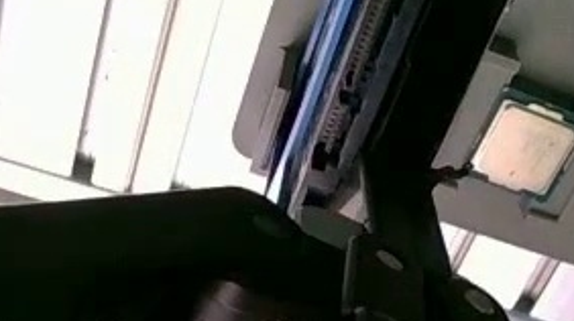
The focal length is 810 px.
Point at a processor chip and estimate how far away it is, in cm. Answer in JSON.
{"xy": [530, 141], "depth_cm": 29.3}
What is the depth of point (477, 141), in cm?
29.6
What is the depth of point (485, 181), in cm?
30.5
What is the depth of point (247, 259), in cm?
10.9
